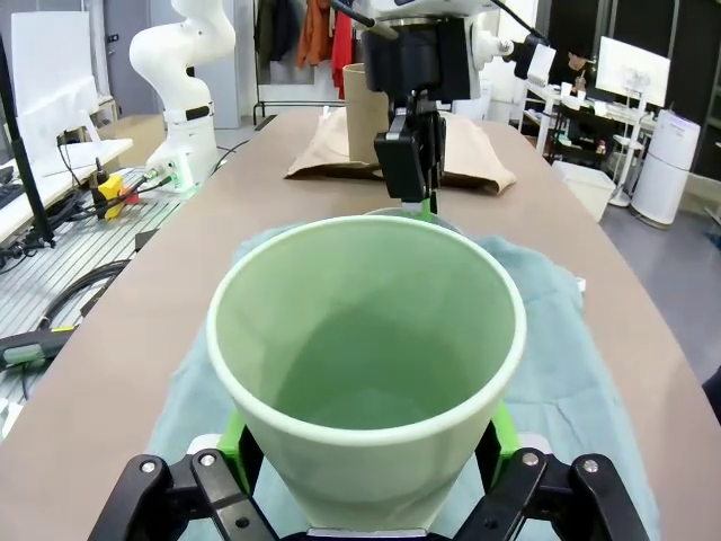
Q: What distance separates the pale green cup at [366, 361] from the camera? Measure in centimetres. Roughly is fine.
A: 16
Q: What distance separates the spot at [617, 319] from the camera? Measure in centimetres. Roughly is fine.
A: 36
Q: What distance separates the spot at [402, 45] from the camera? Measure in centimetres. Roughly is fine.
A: 26
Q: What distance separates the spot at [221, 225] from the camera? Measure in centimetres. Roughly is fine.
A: 48
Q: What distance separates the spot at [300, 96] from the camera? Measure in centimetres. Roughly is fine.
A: 406
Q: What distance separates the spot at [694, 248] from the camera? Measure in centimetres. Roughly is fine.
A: 241
